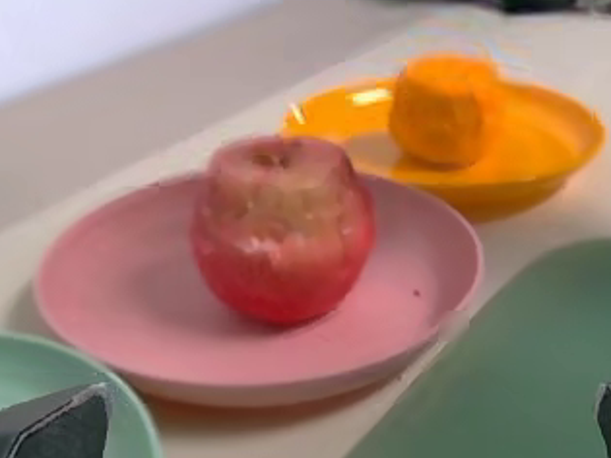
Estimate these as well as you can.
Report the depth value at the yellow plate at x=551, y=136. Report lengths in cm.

47.2

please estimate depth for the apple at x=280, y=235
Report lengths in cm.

28.9

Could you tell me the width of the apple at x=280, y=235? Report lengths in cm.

7.3

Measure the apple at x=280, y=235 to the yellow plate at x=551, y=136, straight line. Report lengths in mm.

264

